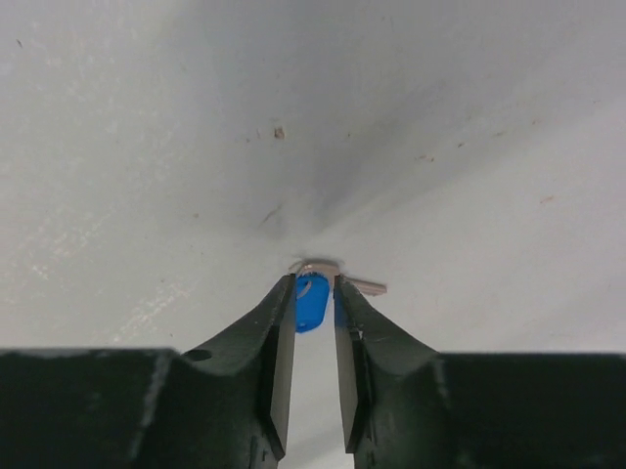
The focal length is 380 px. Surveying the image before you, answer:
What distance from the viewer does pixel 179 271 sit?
0.168 m

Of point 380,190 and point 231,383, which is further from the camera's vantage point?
point 380,190

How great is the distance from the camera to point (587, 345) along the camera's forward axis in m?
0.322

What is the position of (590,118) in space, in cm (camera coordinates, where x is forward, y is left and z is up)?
(15.4, -11.1, 4.8)

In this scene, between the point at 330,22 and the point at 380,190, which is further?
the point at 380,190

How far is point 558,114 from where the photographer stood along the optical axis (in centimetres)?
14.9

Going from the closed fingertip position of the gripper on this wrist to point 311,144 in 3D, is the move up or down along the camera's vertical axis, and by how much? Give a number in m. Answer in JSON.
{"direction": "up", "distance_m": 0.050}

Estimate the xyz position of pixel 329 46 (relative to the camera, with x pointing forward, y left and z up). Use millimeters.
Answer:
(116, -3, 58)

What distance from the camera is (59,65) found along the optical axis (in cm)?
10.5

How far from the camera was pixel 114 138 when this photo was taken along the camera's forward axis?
12.2cm

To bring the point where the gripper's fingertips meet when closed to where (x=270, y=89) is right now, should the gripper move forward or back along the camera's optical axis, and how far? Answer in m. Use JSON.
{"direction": "back", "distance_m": 0.028}

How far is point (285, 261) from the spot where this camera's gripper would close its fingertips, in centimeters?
3.1

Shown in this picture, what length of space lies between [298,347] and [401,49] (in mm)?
173

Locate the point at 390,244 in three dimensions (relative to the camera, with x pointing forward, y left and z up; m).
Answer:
(0.183, -0.035, -0.004)

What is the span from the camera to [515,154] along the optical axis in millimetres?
159

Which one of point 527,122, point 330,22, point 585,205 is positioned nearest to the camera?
point 330,22

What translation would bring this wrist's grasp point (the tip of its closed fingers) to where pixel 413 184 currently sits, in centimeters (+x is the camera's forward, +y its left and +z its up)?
(1.0, -4.1, 3.9)

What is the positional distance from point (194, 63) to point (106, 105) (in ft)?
0.098

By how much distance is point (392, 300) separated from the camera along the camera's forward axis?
0.216 meters

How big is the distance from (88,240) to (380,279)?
5.29 inches

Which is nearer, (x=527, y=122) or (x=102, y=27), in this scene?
(x=102, y=27)

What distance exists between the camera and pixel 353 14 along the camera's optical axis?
0.111 meters

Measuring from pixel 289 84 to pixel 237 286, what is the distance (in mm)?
99

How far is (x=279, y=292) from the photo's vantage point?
0.388 ft

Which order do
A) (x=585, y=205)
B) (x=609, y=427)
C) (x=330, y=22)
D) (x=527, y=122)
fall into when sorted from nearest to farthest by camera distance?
(x=609, y=427) → (x=330, y=22) → (x=527, y=122) → (x=585, y=205)

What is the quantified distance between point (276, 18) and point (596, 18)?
4.17 inches

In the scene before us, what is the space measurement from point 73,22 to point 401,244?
0.483 feet
